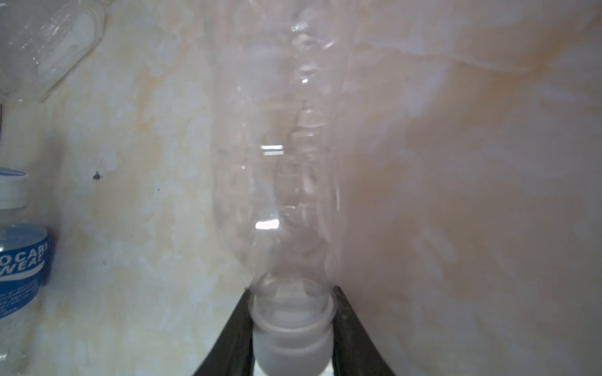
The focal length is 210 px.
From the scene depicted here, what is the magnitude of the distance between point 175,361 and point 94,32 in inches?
9.33

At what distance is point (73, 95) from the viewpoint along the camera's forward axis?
176mm

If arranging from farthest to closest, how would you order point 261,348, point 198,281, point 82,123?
point 82,123
point 198,281
point 261,348

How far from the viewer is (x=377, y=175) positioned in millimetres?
95

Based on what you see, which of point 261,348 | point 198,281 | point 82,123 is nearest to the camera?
point 261,348

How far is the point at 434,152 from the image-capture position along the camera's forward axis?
0.291ft

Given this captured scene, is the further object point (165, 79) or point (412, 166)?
point (165, 79)

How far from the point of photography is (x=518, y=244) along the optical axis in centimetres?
7.8

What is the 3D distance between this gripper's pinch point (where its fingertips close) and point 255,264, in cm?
2.6

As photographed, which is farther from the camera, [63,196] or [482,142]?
[63,196]

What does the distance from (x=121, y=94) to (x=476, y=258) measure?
0.753ft

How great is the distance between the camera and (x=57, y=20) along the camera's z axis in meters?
0.192

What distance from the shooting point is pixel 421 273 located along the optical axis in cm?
8.7

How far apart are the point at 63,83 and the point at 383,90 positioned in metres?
0.258

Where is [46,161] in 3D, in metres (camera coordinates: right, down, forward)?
(-0.213, -0.013, 0.182)

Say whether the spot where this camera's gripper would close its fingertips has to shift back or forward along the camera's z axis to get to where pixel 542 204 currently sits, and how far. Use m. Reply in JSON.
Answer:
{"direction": "back", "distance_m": 0.018}

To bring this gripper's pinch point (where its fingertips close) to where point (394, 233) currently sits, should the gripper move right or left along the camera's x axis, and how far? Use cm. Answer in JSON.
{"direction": "right", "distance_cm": 4.6}

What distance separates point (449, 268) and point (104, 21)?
27.6 centimetres

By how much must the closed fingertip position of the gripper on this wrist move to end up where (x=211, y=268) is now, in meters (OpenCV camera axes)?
(-0.045, -0.002, 0.026)

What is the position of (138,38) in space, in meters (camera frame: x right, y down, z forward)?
(-0.113, -0.097, 0.155)

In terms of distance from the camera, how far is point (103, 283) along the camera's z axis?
0.487ft

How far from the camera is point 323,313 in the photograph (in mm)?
75

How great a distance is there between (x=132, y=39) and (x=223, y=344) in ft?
0.648

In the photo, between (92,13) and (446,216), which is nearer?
(446,216)

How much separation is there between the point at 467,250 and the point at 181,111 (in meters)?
0.165

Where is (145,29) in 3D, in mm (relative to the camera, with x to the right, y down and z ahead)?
(-107, -102, 153)

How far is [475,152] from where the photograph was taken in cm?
8.4
